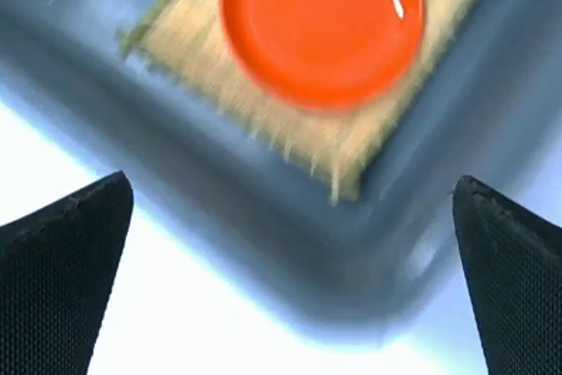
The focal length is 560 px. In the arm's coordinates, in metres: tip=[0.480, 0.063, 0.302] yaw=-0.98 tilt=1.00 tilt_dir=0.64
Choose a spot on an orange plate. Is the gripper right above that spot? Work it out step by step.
Orange plate: at (323, 16)
Spot straight below the gripper: (334, 186)
Gap right in the image ≈ -0.008 m
Gap up in the image ≈ 0.128 m
Image right, in the arm's axes = (cos(yaw), sin(yaw)) = (cos(-0.98), sin(-0.98)) = (0.557, -0.830)
Image up, in the arm's axes = (-sin(yaw), cos(yaw)) = (0.830, 0.557)
Move = gap right × image right + gap up × image up = -0.008 × (0.557, -0.830) + 0.128 × (0.830, 0.557) = (0.102, 0.078) m
Goal = tip + move = (0.480, 0.063) + (0.102, 0.078) = (0.582, 0.141) m
Distance to move = √(0.102² + 0.078²) = 0.128 m
Lined up (within 0.02 m)? 0.128 ≥ 0.02, so no
